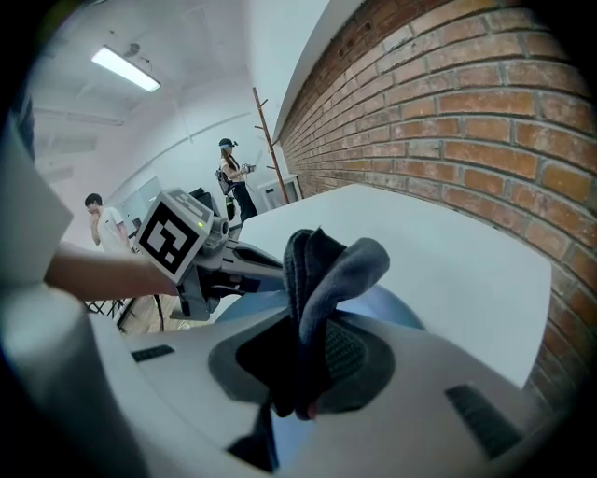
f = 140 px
Estimate, in the real 3D scene, the distance from the point at (278, 181) to the cloth seen at (322, 280). Use millimetres. That's roughly 2073 millimetres.
Which one is more in the foreground, the cloth seen at (322, 280) or the point at (393, 203)? It looks like the cloth seen at (322, 280) is nearer.
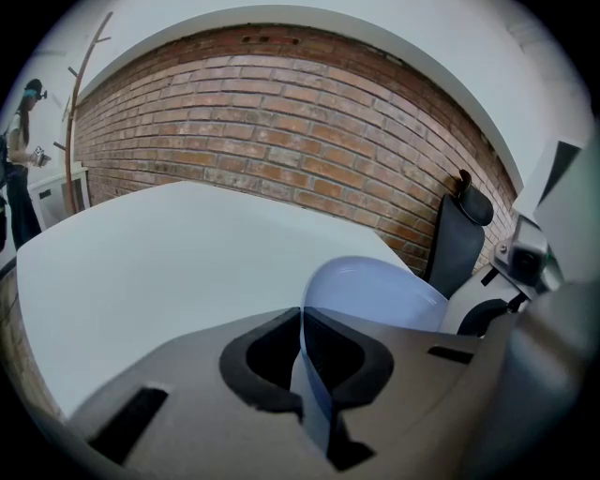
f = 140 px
Estimate, in the real 3D scene, the distance from the point at (205, 301) to the point at (262, 215). Use millimetres. That's roughly 278 millimetres.
Which one is more in the foreground, the point at (205, 301) or the point at (360, 184)? It looks like the point at (205, 301) is nearer.
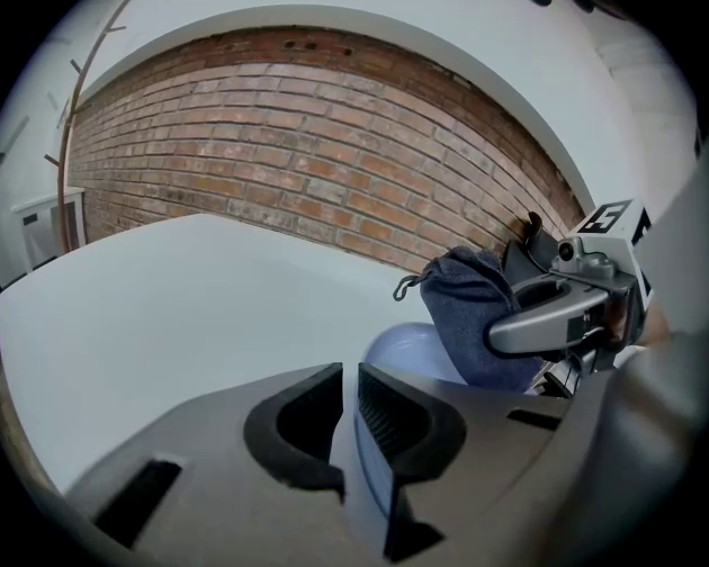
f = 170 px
Estimate, in the real 3D scene, the distance from the brick wall seen at (307, 163) to the point at (212, 343). Use millimetres. That's roughly 494 millimetres.
Which one is more in the foreground, the point at (483, 208) or the point at (226, 334)? It looks like the point at (226, 334) is nearer.
